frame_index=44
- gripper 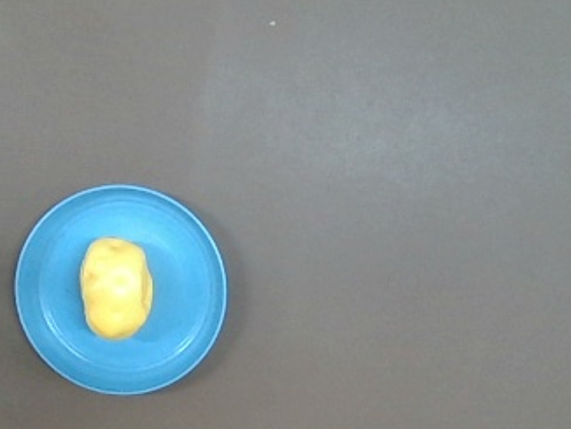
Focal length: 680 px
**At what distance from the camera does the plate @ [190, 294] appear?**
63.8 cm.

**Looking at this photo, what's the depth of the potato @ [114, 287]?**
58.8 cm.

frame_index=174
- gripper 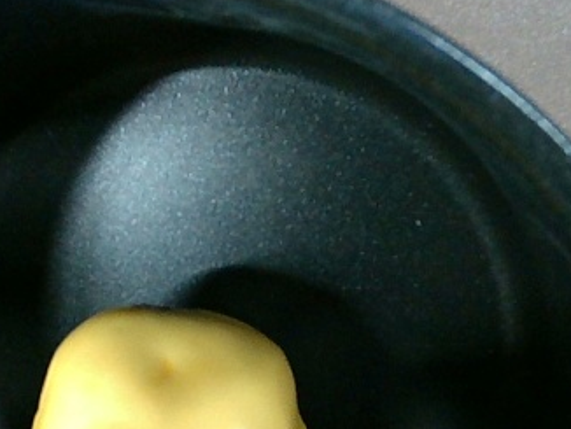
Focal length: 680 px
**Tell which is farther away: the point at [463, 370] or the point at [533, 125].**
The point at [463, 370].

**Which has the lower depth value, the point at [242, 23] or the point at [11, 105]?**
The point at [242, 23].

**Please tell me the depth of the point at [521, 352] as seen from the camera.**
16.7 cm.

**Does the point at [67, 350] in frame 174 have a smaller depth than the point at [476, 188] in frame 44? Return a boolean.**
True

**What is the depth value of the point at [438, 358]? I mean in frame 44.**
66.7 cm.

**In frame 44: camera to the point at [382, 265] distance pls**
65.9 cm.

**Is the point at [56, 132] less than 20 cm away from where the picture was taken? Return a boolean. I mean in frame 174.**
True

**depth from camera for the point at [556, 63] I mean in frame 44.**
66.1 cm.

